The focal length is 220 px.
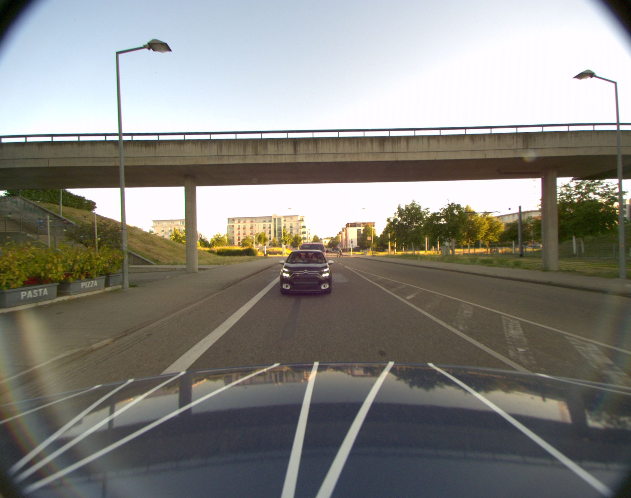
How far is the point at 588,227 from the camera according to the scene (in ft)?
72.3

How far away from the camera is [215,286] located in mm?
8899

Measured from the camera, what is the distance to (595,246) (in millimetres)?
28002

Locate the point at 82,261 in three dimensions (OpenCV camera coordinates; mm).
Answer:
(-6863, 277, 6493)

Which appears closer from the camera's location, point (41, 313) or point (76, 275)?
point (41, 313)

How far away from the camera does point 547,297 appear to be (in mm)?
7359

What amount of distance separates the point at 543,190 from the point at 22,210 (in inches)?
1427

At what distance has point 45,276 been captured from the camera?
571cm

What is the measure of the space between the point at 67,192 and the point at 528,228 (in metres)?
54.0

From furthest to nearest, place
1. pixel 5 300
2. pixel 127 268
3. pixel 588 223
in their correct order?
1. pixel 588 223
2. pixel 127 268
3. pixel 5 300

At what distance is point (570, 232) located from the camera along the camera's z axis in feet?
81.5

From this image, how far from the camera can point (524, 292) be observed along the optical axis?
8120 millimetres

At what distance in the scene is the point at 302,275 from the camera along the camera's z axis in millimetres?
6694

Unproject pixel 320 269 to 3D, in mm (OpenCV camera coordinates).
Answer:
(122, 570, 6961)

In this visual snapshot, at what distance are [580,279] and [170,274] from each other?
831 inches

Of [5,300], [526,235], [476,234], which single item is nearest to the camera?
[5,300]

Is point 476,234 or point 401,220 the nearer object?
point 401,220

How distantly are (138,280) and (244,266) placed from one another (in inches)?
281

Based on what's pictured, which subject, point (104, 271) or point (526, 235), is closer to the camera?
point (104, 271)

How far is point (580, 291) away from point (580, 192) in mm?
23949

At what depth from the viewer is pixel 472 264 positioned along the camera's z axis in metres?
17.6

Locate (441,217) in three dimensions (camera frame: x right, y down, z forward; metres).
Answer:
(12.89, -3.46, 22.93)

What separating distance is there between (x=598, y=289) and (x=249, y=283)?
13.7 m
